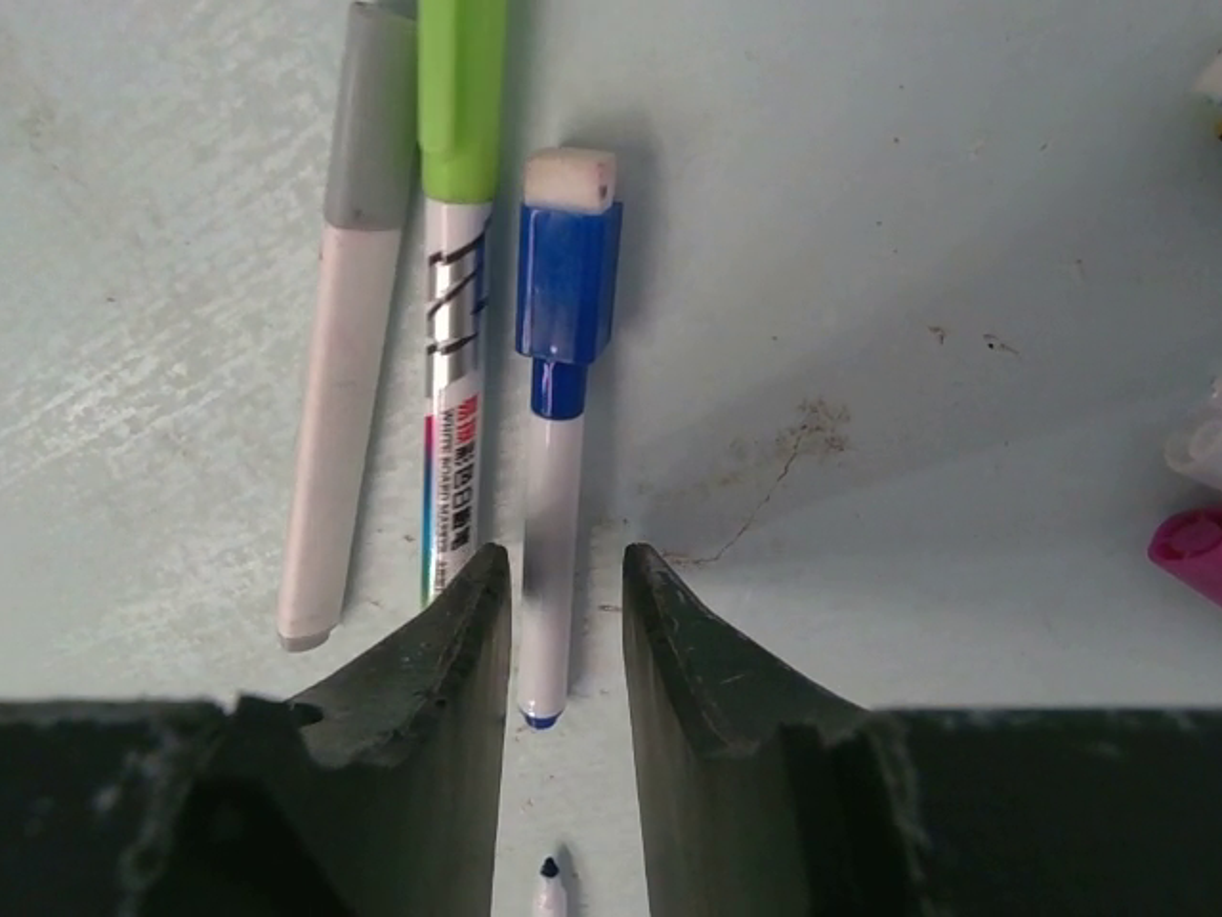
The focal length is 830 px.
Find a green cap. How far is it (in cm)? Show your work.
Pixel: (474, 81)
Edge pixels: (421, 102), (499, 102)
Span in pixels = 499 − 421 = 78 px
Actual span ≈ 1.1 cm
Distance = focal length × actual span / span in pixels = 830 × 1.1 / 78 = 11.7 cm
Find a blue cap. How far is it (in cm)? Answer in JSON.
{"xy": [569, 239], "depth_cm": 11.6}
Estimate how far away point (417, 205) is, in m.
0.132
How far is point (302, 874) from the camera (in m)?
0.047
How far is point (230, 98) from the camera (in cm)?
13.1
